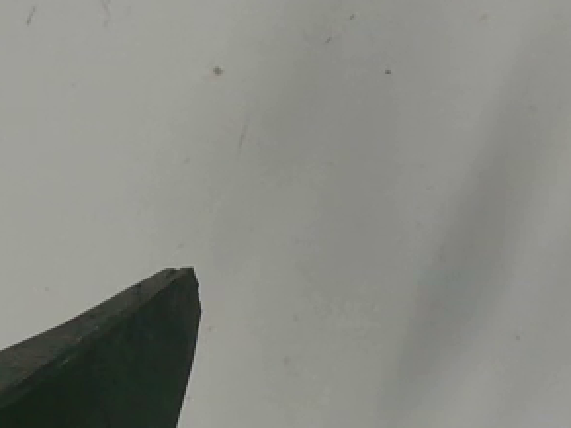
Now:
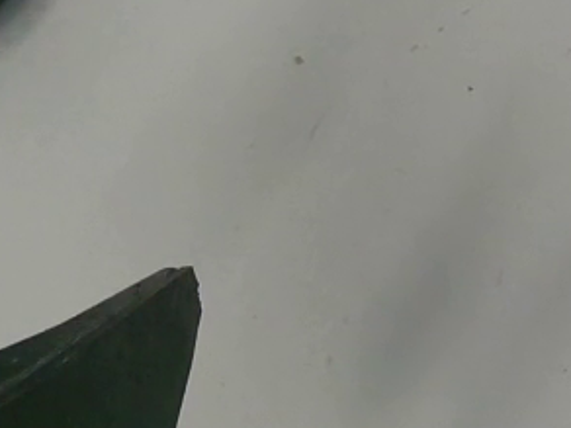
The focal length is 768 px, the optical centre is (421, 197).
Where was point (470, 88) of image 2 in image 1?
[388, 73]
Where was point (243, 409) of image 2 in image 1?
[212, 420]
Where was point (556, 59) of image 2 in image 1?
[470, 29]
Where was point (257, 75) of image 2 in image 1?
[179, 93]
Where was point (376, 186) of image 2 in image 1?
[309, 184]
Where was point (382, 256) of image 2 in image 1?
[324, 253]
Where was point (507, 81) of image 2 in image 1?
[424, 59]
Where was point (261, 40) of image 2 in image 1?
[178, 58]
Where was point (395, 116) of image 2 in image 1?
[319, 112]
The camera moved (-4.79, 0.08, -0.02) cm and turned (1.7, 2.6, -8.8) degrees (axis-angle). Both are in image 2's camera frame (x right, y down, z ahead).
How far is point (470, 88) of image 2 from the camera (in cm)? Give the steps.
Same point in image 1: (388, 73)
Lens distortion: small
With the camera's turn undone = (388, 73) rotated by (-1.7, -2.6, 8.8) degrees = (371, 90)
Parallax in x = 371 − 470 = -99 px
Pixels from centre = 371 − 421 = -50 px
Depth = (focal length × move right − pixels from centre × move ahead) / parallax = (768 × (-4.79) − (-50) × (-0.02)) / (-99) = (-3678.72 − 1) / (-99) = -3679.72 / (-99) = 37.2 cm
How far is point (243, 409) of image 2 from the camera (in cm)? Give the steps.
Same point in image 1: (212, 420)
Lens distortion: small
With the camera's turn undone = (212, 420) rotated by (-1.7, -2.6, 8.8) degrees = (138, 410)
Parallax in x = 138 − 243 = -105 px
Pixels from centre = 138 − 421 = -283 px
Depth = (focal length × move right − pixels from centre × move ahead) / parallax = (768 × (-4.79) − (-283) × (-0.02)) / (-105) = (-3678.72 − 5.66) / (-105) = -3684.38 / (-105) = 35.1 cm
